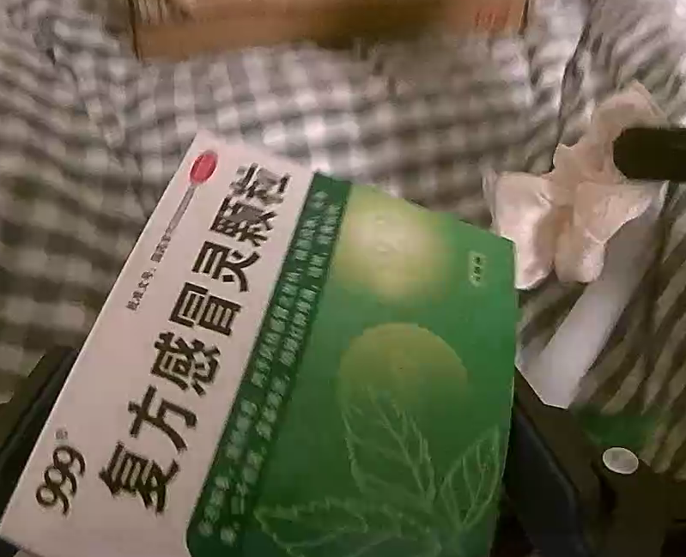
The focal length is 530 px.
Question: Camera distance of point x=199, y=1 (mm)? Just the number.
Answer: 222

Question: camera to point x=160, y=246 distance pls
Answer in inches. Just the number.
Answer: 3.7

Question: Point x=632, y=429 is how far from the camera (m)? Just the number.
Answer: 0.220

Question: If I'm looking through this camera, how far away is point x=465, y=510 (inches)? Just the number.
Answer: 3.1

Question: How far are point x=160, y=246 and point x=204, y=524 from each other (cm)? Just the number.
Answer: 5.1

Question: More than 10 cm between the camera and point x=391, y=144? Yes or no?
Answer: Yes

